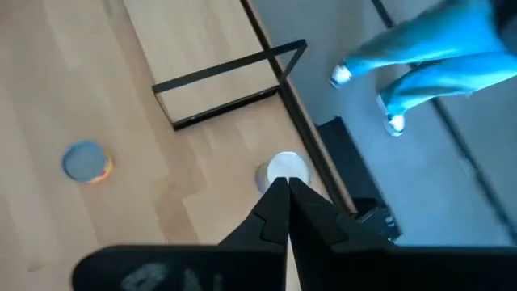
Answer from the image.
Is 27cm more than the distance from the fingertips to the can at 86,162? Reply YES or NO.

NO

